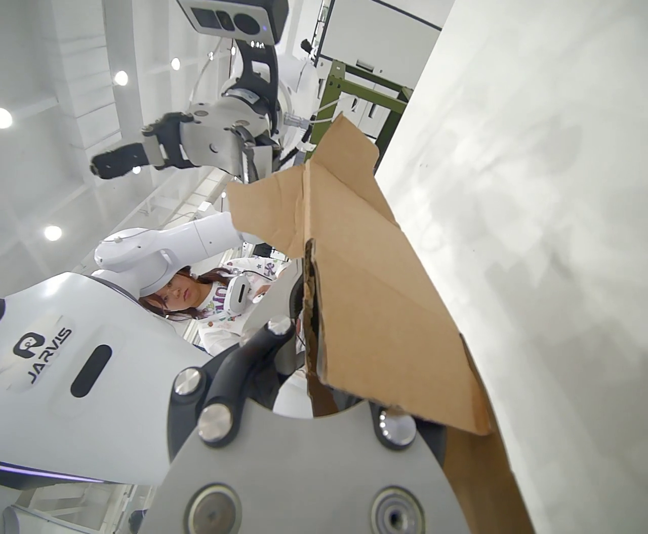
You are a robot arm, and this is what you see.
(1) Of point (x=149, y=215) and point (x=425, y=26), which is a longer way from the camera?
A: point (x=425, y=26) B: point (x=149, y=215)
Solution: B: point (x=149, y=215)
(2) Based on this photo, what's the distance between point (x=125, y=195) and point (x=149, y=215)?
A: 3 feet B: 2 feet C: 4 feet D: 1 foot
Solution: B: 2 feet
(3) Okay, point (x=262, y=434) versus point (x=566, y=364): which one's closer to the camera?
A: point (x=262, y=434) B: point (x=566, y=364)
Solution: A: point (x=262, y=434)
